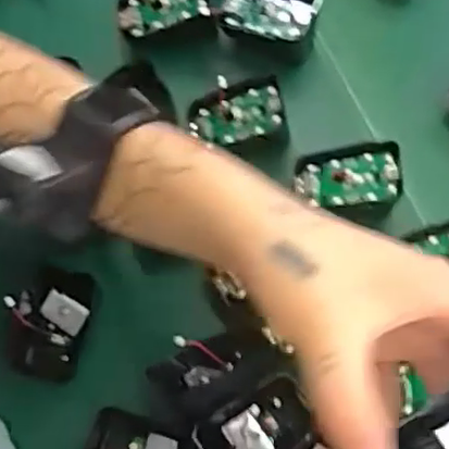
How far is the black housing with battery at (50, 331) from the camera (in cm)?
40.8
